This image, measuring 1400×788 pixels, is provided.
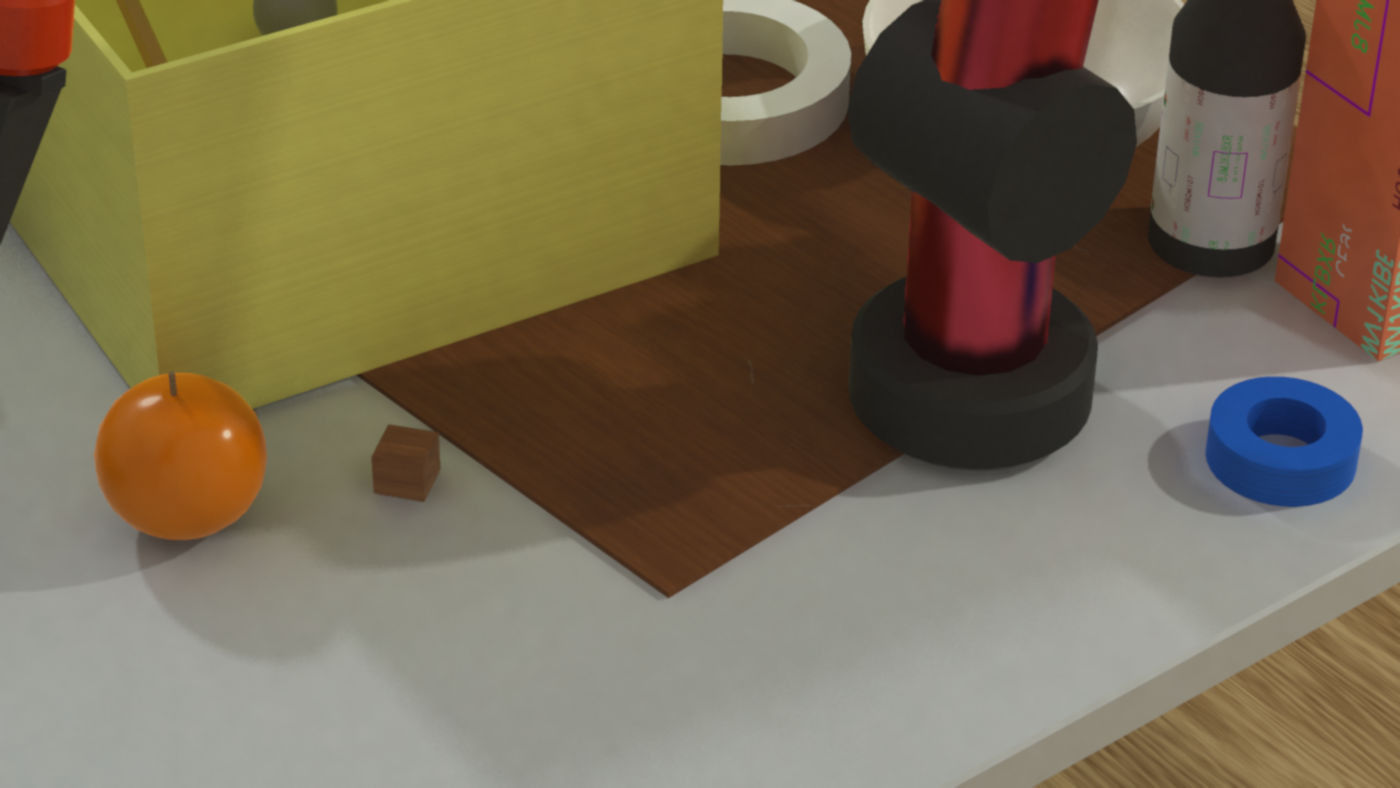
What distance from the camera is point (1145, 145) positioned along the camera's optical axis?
4.889 ft

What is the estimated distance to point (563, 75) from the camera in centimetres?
131.6

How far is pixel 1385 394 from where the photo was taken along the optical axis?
134.8 centimetres

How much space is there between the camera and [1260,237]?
4.599 feet

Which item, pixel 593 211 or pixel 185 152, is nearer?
pixel 185 152

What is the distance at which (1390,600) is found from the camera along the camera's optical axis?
2176 mm

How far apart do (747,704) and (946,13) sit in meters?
0.270

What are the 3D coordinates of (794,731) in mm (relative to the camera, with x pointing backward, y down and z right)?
(-1184, 123, 35)

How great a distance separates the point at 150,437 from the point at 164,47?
0.366 metres

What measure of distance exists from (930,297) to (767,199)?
188 millimetres

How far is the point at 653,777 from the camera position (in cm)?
116.4

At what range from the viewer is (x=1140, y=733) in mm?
2071

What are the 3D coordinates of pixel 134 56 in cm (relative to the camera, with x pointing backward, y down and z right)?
(-153.5, -16.0, -26.8)

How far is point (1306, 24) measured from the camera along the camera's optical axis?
9.069ft

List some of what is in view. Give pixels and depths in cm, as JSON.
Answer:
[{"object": "block", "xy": [406, 463], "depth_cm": 127.4}]

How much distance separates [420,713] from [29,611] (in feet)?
0.531

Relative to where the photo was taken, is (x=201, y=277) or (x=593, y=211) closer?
(x=201, y=277)
